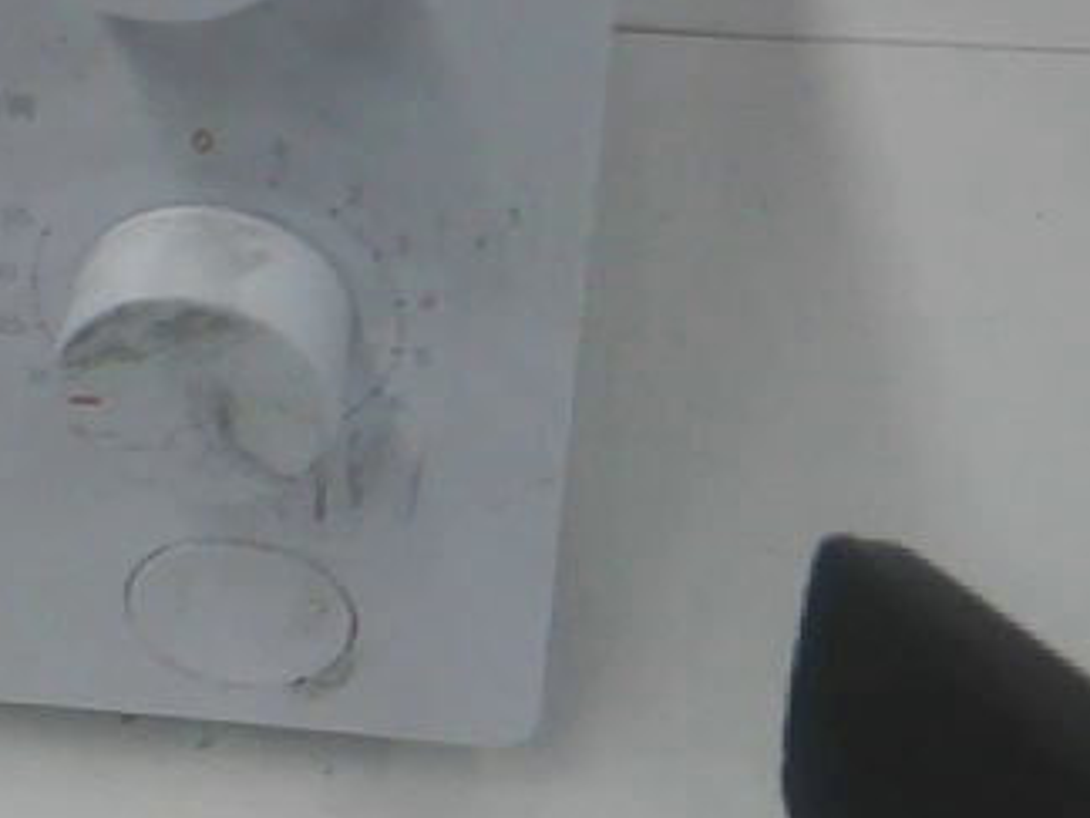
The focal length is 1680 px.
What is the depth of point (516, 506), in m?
0.24
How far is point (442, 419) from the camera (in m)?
0.23
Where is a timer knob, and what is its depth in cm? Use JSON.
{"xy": [210, 324], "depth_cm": 19.7}
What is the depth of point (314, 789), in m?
0.29
